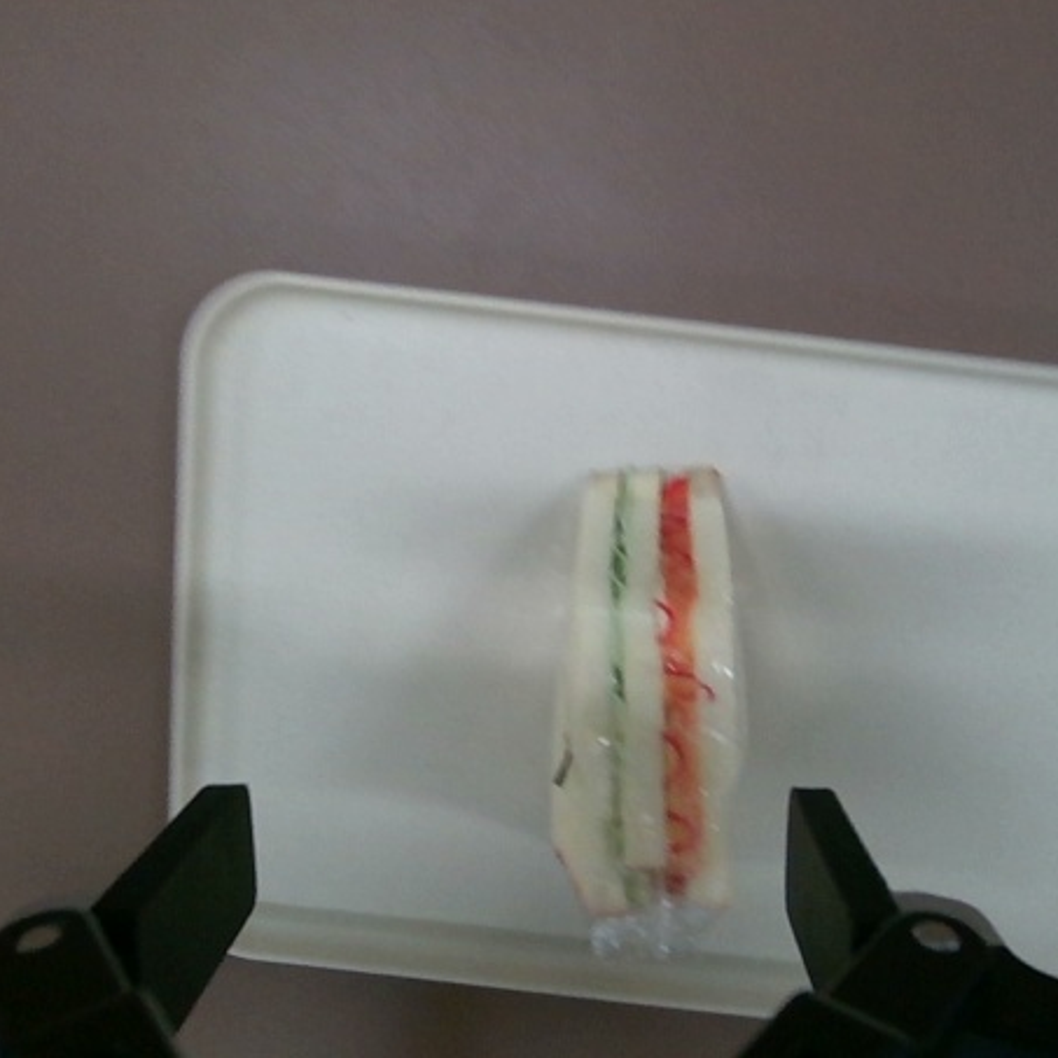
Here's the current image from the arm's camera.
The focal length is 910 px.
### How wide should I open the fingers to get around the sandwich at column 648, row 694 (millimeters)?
~58 millimeters

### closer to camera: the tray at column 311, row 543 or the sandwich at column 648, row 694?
the sandwich

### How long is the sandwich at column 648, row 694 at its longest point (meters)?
~0.147 meters

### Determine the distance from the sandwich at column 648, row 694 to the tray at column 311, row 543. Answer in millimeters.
~142 millimeters

